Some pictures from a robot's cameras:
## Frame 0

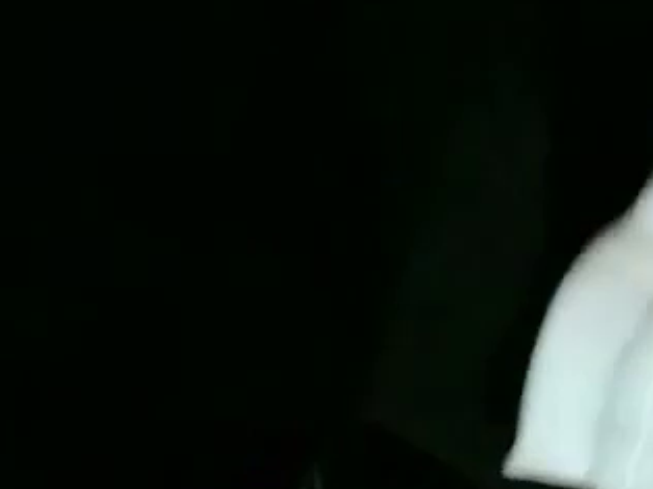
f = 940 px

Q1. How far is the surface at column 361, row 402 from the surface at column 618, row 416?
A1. Around 3.5 centimeters.

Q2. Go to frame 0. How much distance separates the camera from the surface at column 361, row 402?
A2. Maybe 12.6 centimeters.

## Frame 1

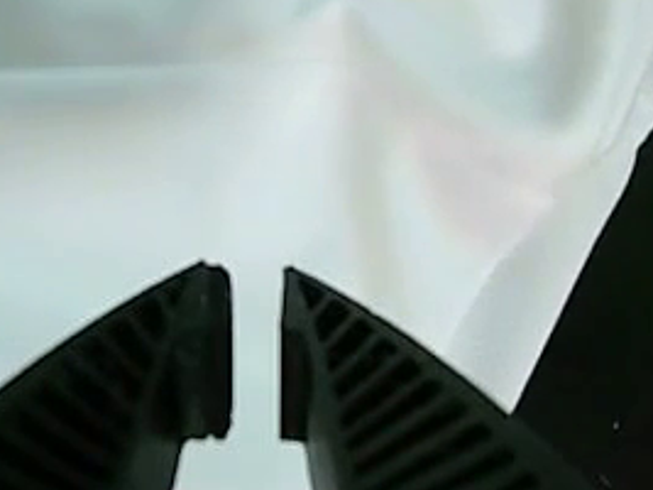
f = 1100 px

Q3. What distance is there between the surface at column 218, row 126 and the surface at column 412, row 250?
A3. They're about 4.0 centimeters apart.

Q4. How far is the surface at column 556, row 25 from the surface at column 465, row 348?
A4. Looks like 5.6 centimeters.

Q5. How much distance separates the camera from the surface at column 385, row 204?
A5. About 18.0 centimeters from the camera.

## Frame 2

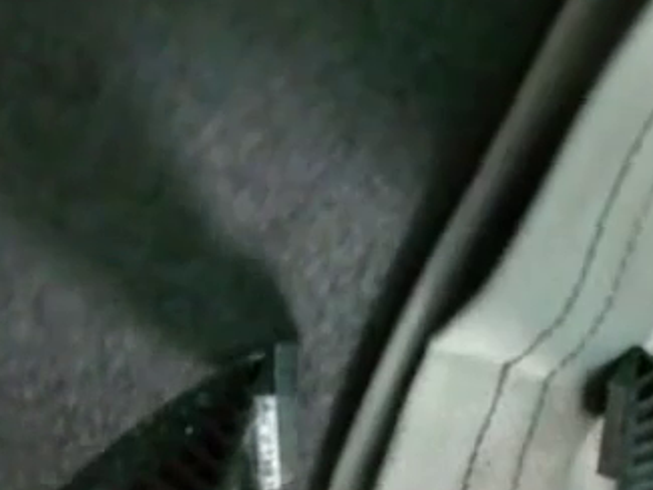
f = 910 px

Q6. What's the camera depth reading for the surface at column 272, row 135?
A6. The depth is 12.7 centimeters.

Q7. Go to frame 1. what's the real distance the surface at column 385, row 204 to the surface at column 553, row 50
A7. My estimate is 3.8 centimeters.

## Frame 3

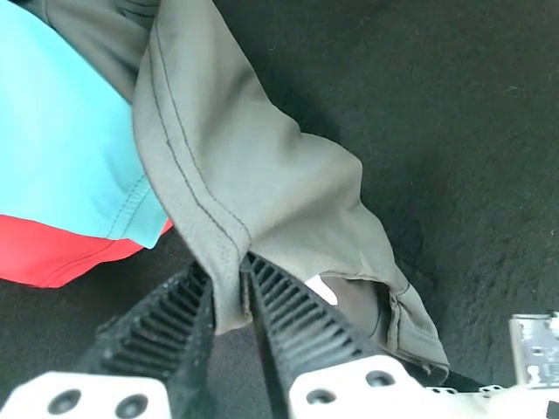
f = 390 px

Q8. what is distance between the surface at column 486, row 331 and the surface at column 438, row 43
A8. Straight line: 21.8 centimeters.

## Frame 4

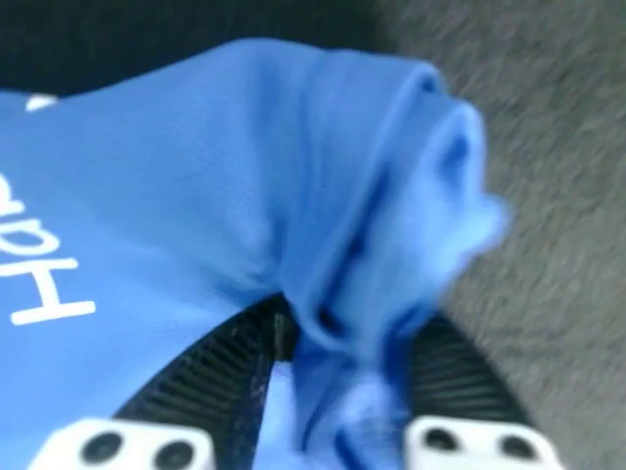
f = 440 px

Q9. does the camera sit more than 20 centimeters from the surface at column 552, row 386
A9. No

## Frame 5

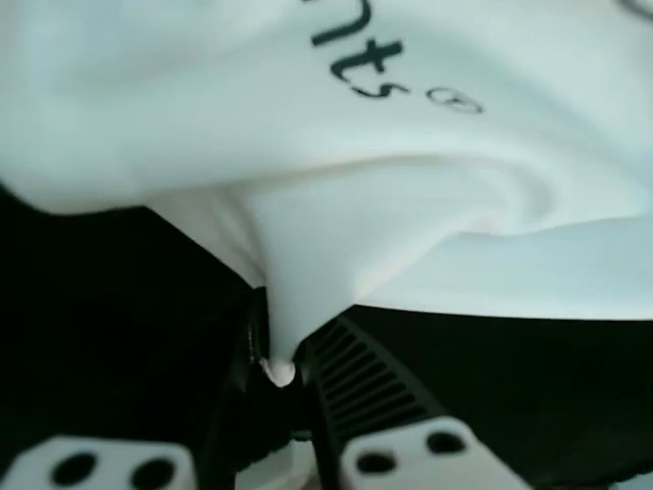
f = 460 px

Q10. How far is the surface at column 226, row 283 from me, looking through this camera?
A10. About 15.9 centimeters from the camera.

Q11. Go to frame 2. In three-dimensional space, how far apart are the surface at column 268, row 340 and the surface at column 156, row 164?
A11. My estimate is 3.0 centimeters.

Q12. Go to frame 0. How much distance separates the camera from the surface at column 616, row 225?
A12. 11.6 centimeters, roughly.

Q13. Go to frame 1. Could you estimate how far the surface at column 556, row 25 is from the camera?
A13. Roughly 18.1 centimeters.

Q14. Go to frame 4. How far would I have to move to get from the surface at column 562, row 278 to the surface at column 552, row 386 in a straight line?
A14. It's about 3.6 centimeters.

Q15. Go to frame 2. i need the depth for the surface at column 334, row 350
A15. The depth is 13.4 centimeters.

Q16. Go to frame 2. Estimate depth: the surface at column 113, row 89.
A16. It's 12.8 centimeters away.

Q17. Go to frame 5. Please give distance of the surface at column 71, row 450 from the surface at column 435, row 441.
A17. My estimate is 6.7 centimeters.

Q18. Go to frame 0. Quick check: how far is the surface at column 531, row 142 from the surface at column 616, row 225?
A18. That's roughly 1.7 centimeters.

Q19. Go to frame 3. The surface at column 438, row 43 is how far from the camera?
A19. The camera is 30.4 centimeters from the surface at column 438, row 43.

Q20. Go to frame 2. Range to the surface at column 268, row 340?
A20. Estimated at 13.3 centimeters.

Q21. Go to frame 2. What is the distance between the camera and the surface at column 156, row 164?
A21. 13.0 centimeters.

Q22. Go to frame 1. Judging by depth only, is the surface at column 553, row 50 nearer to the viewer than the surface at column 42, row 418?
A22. No

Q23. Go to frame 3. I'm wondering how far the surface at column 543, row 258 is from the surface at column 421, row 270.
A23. Just about 8.4 centimeters.

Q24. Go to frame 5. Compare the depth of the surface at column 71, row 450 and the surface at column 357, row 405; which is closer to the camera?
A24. That would be the surface at column 71, row 450.

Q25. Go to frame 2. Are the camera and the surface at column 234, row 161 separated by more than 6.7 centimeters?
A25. Yes

